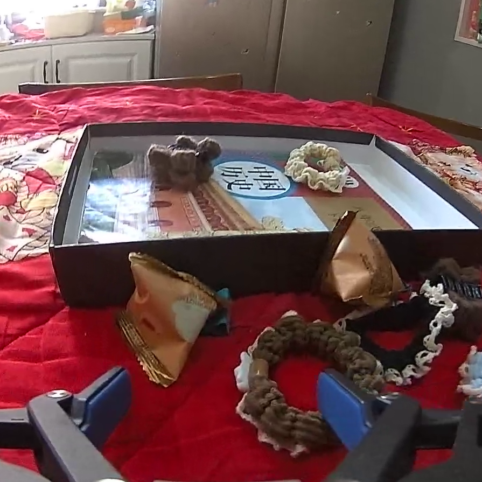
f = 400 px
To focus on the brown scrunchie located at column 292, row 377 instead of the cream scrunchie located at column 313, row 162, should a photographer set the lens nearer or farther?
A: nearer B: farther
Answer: A
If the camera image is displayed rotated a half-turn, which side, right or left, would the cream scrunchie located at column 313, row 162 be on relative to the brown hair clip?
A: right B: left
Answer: B
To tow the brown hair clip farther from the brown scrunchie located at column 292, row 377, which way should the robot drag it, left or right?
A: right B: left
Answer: B
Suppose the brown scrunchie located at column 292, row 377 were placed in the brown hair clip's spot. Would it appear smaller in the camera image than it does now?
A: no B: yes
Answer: B
